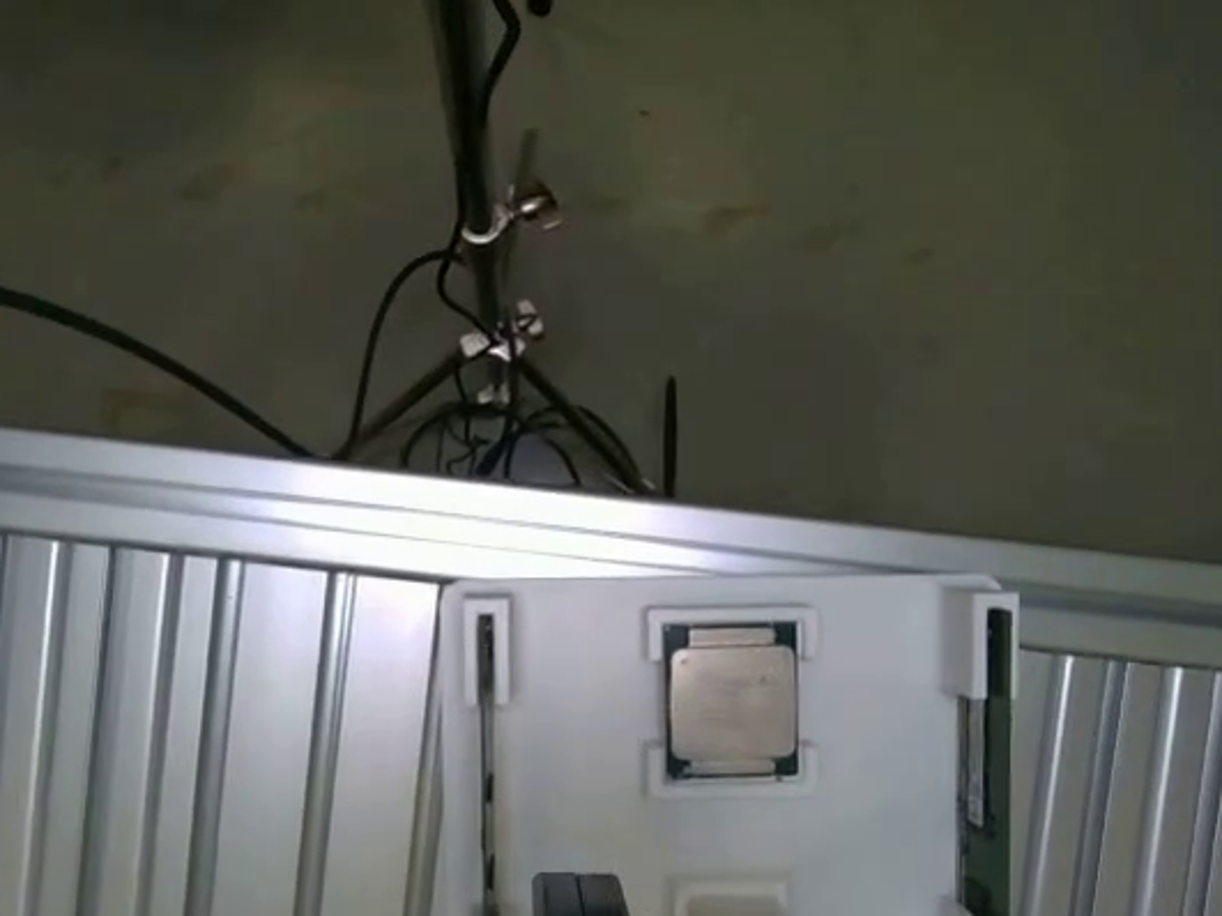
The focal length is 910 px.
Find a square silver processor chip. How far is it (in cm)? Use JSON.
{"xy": [735, 714], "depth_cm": 30.0}
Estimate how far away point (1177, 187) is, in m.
1.19
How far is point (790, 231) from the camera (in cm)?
117.6
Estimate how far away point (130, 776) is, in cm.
31.9
